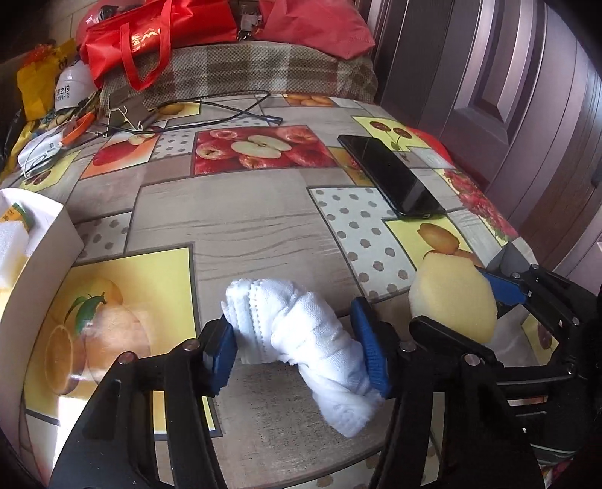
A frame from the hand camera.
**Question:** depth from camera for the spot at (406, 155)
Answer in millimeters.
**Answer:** 306 mm.

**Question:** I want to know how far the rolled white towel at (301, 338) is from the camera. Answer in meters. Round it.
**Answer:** 0.09 m.

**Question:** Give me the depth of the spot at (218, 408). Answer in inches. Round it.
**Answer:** 3 in.

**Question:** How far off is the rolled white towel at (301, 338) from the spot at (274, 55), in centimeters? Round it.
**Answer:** 58 cm.

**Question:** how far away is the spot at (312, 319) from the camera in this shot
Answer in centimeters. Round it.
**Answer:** 9 cm.

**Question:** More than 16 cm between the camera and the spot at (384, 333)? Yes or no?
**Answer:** No.

